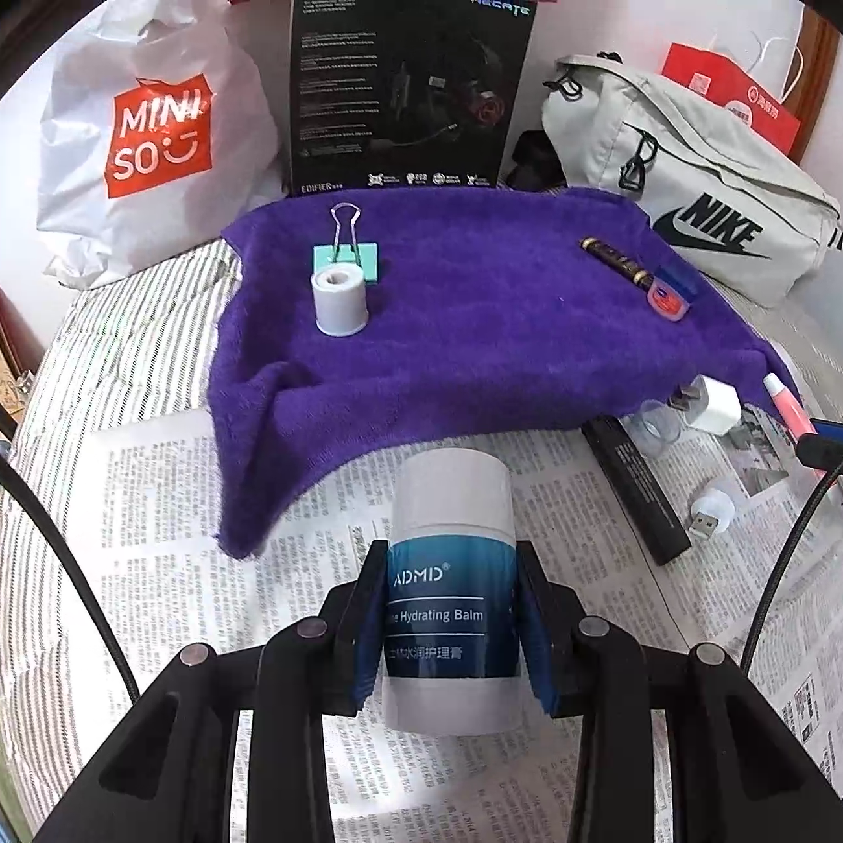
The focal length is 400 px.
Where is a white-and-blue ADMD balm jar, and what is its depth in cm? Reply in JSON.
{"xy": [451, 642], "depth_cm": 8.5}
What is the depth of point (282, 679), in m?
0.06
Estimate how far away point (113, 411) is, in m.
0.17
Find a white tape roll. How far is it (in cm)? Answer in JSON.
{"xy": [340, 291], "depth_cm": 18.4}
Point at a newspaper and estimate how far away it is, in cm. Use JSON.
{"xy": [145, 496], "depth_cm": 14.6}
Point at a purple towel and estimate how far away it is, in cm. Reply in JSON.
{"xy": [495, 326], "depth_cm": 22.6}
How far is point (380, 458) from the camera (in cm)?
17.6
